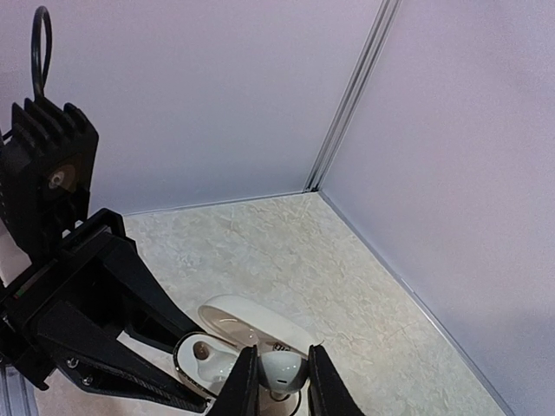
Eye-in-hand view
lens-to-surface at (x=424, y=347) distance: 49 centimeters
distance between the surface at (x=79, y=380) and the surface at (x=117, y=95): 45 centimeters
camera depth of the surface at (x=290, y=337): 10 centimeters
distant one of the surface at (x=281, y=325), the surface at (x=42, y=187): The surface at (x=281, y=325)
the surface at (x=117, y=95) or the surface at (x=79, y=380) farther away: The surface at (x=117, y=95)
